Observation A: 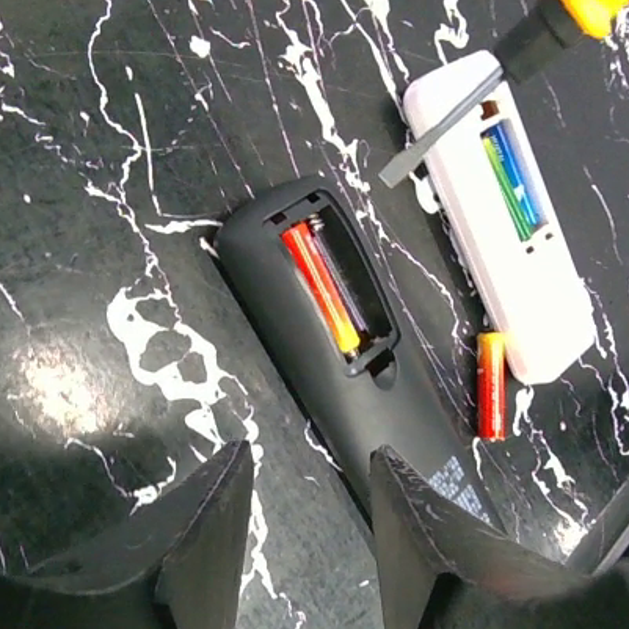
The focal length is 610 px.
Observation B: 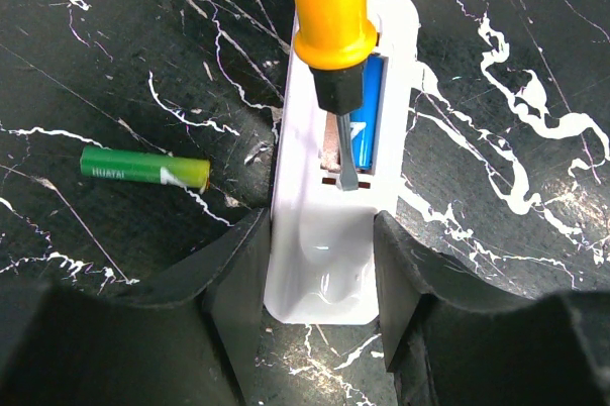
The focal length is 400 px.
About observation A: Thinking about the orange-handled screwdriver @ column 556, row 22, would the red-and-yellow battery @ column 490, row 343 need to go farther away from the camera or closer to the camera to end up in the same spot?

closer

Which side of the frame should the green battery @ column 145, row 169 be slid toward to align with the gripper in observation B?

right

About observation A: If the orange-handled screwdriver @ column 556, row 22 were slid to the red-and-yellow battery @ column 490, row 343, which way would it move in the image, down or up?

down

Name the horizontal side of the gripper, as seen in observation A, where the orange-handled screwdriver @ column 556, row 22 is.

right

